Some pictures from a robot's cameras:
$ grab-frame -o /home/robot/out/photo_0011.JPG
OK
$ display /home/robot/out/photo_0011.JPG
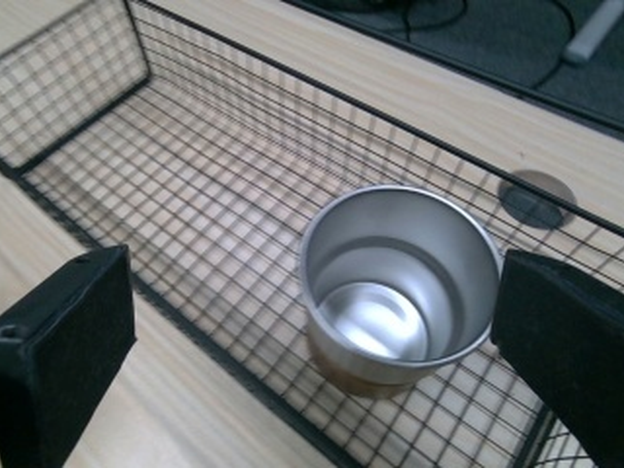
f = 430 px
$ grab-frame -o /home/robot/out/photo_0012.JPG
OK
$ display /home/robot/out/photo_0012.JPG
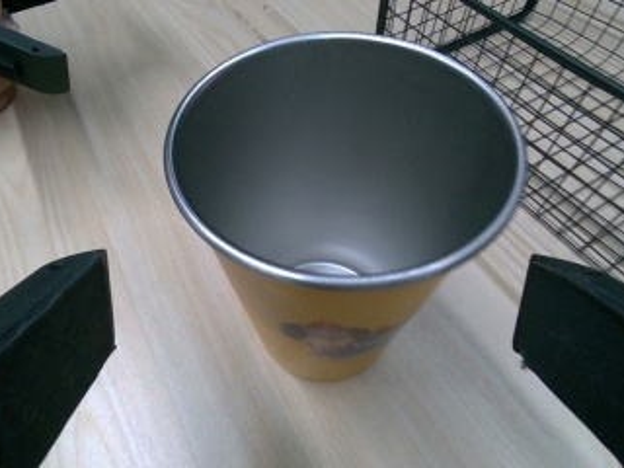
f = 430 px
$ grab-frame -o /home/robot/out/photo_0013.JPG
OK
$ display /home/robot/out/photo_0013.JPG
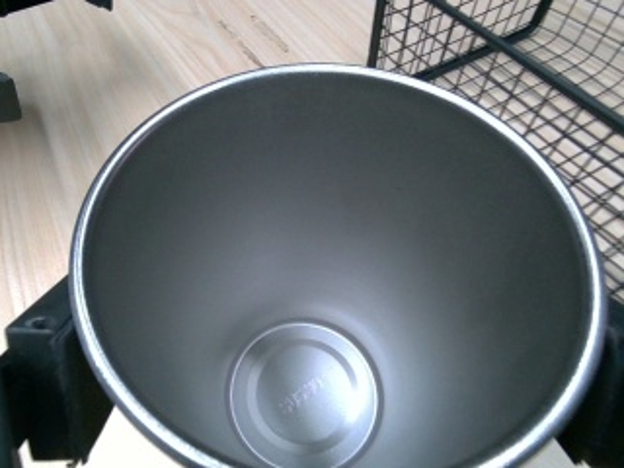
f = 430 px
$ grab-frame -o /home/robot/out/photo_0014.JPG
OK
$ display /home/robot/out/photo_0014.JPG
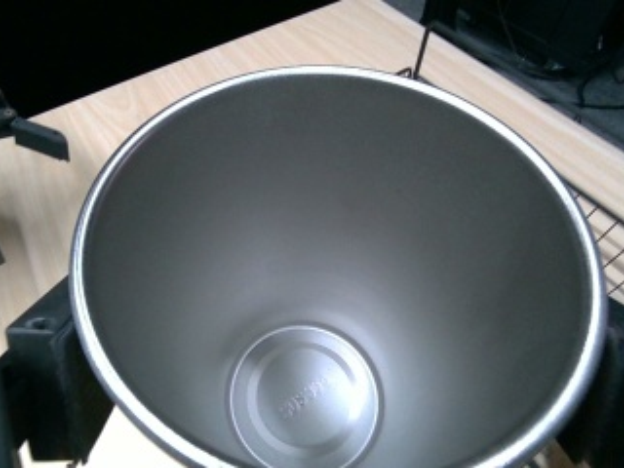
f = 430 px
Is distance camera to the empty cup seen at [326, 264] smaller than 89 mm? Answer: no
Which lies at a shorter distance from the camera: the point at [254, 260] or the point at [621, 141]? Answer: the point at [254, 260]
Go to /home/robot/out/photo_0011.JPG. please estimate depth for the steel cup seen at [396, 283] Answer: 239 mm
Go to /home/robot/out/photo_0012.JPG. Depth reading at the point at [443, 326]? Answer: 197 mm
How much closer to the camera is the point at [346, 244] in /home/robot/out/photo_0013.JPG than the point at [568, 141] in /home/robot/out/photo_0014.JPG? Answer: 293 mm
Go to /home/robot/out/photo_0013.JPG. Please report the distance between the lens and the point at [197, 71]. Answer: 287 mm
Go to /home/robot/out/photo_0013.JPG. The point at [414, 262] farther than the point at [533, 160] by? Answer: 27 mm
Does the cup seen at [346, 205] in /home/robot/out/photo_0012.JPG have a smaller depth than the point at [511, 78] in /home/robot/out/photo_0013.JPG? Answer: yes
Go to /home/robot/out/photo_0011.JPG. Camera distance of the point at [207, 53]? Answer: 371 mm
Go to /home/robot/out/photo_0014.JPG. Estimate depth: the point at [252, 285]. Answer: 118 mm
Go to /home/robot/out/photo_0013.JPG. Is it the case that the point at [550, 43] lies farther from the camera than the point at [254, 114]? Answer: yes
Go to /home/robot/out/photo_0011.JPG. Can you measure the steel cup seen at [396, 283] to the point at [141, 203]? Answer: 178 mm
